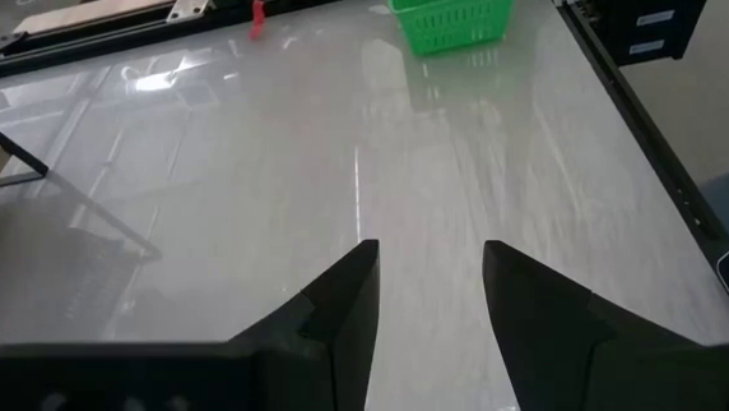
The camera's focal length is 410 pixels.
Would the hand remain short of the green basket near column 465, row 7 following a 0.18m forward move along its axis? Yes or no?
yes
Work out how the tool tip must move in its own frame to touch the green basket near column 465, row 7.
It's 0.049m right, 0.078m up and 0.284m forward.
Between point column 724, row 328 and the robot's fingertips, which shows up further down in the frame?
Point column 724, row 328 is further down in the frame.
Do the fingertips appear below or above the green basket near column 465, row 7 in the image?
The fingertips appear below the green basket near column 465, row 7 in the image.
